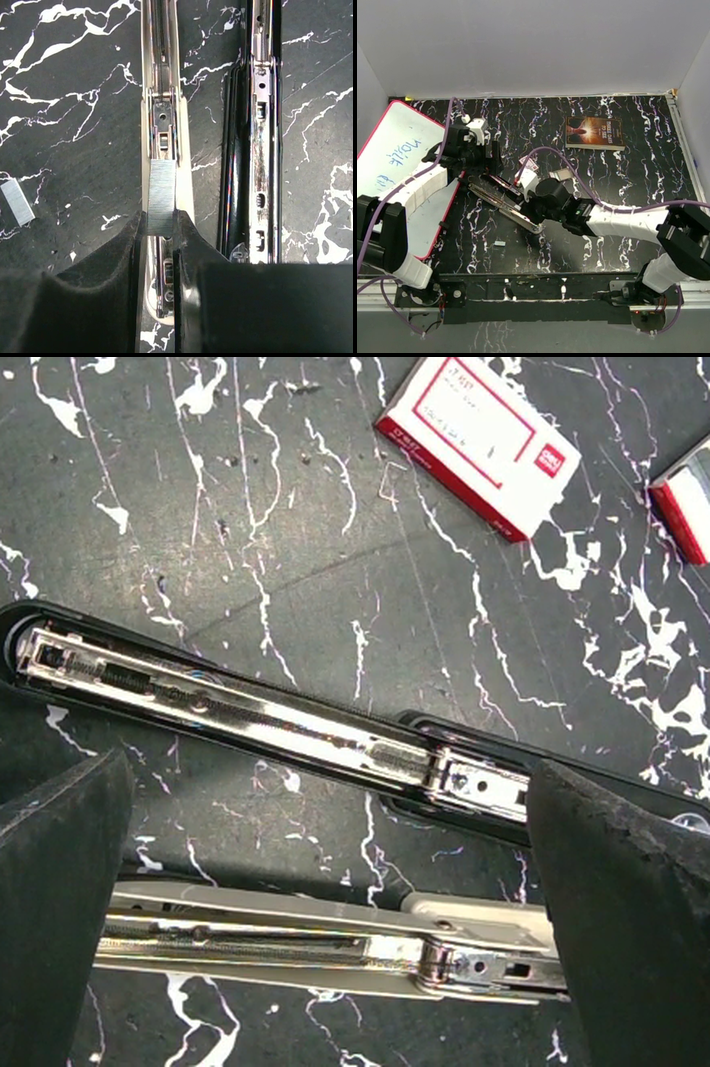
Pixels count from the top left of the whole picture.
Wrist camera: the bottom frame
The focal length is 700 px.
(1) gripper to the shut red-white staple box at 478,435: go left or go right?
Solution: right
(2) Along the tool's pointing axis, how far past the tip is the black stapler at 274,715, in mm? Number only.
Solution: 47
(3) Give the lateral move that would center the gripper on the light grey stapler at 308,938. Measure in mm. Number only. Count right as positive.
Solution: -6
